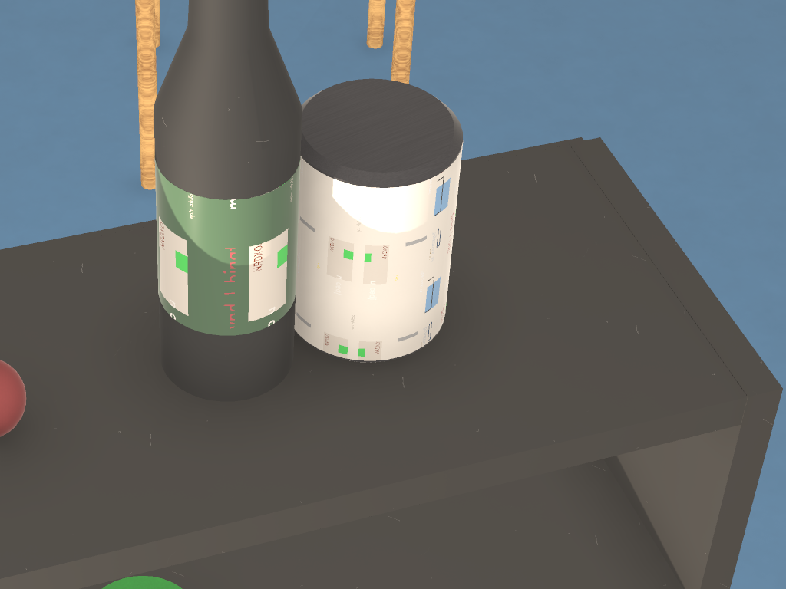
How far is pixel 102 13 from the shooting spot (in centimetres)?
347.5

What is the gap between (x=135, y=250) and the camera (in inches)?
37.65

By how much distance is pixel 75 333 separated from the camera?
912 mm

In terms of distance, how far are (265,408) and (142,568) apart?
95 mm

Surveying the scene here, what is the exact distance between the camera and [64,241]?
95.8 cm

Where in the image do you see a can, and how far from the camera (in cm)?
[375, 218], 84.6 cm

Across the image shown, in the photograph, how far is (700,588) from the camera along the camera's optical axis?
3.266ft

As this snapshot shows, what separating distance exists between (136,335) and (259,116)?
0.164m

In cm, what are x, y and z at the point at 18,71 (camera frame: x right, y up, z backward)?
(-62.1, 37.0, -333.6)

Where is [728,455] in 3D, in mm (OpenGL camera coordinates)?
(156, -75, -937)

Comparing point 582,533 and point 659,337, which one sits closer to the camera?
point 659,337

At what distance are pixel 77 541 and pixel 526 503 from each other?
30.5 cm

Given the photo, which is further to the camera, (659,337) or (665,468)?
(665,468)

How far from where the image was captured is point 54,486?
33.14 inches

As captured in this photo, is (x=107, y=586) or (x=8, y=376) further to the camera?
(x=107, y=586)

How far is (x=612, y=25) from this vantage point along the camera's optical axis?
353.9 centimetres

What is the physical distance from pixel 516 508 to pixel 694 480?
0.111 meters

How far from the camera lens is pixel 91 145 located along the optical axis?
3201mm
